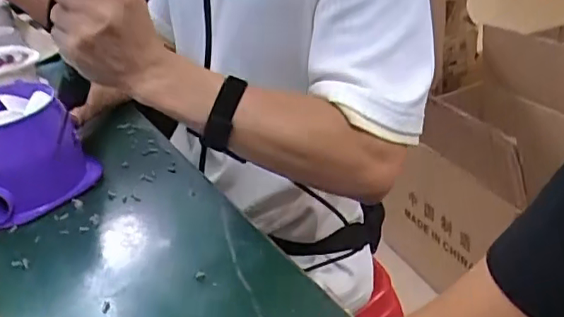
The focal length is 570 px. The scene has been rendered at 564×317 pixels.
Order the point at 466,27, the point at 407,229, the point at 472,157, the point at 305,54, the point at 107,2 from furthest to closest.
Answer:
1. the point at 466,27
2. the point at 407,229
3. the point at 472,157
4. the point at 305,54
5. the point at 107,2

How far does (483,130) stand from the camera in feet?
3.605

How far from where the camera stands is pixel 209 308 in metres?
0.424

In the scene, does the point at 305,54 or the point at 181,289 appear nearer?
the point at 181,289

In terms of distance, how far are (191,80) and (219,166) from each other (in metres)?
0.201

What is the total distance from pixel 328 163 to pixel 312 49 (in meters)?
0.101

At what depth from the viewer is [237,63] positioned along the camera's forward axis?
2.410 ft

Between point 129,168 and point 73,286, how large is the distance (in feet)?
0.653

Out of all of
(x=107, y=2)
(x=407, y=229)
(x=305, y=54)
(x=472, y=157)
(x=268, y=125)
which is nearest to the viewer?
(x=107, y=2)

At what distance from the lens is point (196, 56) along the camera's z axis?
764 millimetres

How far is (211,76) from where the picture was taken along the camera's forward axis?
0.484 metres

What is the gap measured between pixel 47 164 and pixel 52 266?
120 millimetres

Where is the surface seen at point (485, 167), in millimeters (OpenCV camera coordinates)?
(416, 19, 1166)

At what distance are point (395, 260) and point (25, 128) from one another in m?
1.067

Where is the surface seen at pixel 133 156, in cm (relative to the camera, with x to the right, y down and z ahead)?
(-17.1, -0.2, 65.0)

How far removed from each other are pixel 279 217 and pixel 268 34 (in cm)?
21.3

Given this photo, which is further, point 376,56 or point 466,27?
point 466,27

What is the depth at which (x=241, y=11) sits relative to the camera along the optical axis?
1.837ft

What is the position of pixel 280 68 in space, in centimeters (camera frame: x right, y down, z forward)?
(-0.2, -11.7, 74.0)

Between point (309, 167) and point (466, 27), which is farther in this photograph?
point (466, 27)

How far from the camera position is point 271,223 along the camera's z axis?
0.682 m

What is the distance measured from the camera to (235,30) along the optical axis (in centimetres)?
62.7

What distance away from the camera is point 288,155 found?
0.501m
